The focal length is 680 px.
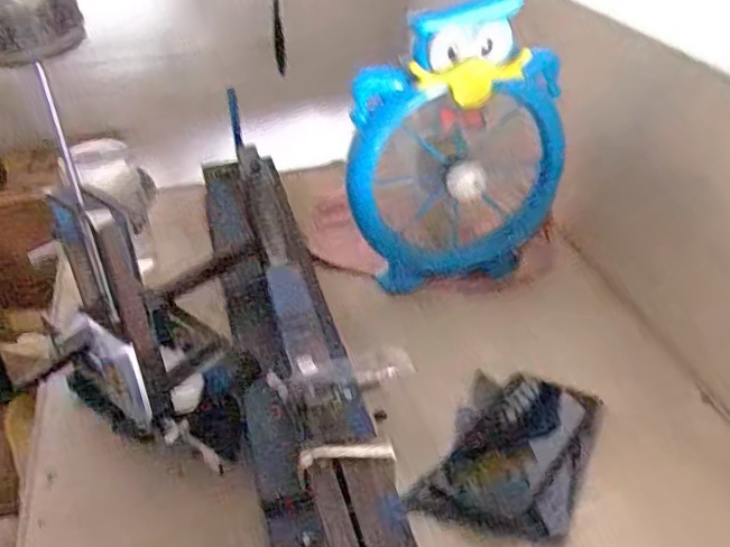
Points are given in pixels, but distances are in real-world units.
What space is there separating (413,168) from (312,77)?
0.76 metres

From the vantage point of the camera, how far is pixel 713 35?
4.667 ft

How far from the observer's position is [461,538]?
54.6cm

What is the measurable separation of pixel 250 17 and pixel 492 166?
659 millimetres

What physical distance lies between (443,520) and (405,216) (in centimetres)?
32.7

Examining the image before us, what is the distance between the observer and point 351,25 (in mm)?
1331

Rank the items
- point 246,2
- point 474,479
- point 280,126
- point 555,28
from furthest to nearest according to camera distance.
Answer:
point 280,126 → point 246,2 → point 555,28 → point 474,479

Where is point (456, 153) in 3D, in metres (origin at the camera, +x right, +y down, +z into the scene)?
(0.096, -0.129, 0.728)

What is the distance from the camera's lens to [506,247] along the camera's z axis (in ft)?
2.50

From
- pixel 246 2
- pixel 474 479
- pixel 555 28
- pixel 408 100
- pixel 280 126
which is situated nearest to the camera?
pixel 474 479

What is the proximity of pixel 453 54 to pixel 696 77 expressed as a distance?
23.1 centimetres

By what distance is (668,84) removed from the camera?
2.235ft

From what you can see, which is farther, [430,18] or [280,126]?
[280,126]

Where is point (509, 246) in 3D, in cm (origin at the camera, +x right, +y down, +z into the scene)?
(15.7, -3.1, 76.4)

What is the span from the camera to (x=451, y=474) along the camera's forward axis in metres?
0.57

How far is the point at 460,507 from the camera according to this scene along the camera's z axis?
556 mm

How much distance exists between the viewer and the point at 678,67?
2.212 feet

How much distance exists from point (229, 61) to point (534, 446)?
982 mm

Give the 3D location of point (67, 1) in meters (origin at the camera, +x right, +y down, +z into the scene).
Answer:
(-0.152, -0.139, 0.328)

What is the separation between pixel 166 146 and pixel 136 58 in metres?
0.35

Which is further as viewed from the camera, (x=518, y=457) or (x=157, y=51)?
(x=157, y=51)

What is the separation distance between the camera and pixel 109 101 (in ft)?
4.22

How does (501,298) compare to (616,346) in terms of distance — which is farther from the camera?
(501,298)
